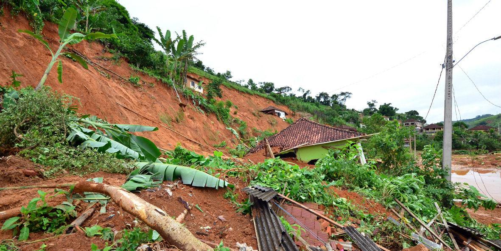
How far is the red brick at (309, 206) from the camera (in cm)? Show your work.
Endpoints: (302, 203), (318, 206)
True size ≈ 34.1 cm
Size in the image = √((318 - 302)² + (206 - 203)²) = 16 px
Focal length ≈ 220 px
Distance = focal length · true size / size in the image = 220 · 34.1 / 16 = 468.9 cm
